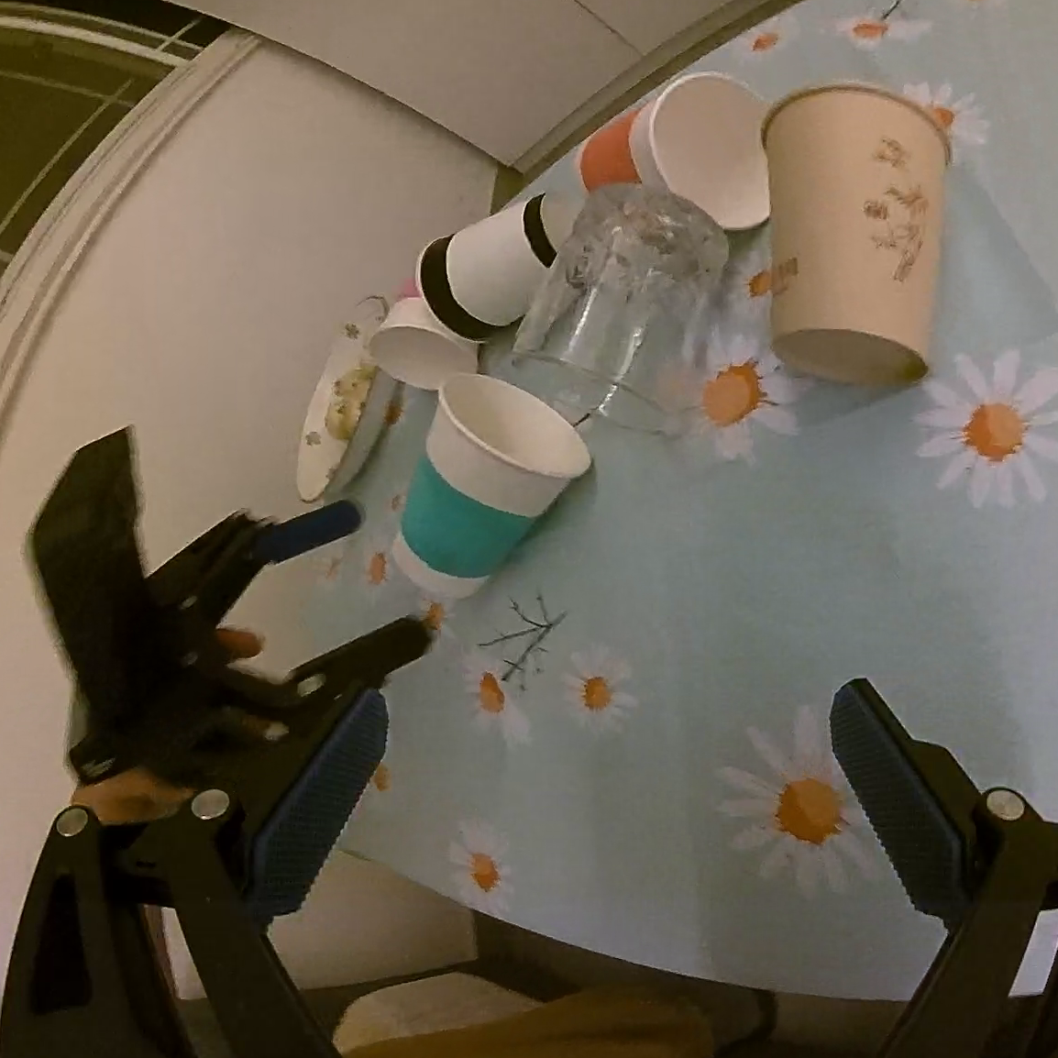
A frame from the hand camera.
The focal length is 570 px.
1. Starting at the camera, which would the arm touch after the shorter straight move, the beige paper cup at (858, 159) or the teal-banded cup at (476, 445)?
the beige paper cup
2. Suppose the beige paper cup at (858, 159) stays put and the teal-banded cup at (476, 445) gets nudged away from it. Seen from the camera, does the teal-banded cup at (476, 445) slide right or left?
left
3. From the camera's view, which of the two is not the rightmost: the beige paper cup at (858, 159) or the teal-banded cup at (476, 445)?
the teal-banded cup
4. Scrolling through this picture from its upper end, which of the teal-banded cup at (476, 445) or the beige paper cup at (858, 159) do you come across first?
the beige paper cup
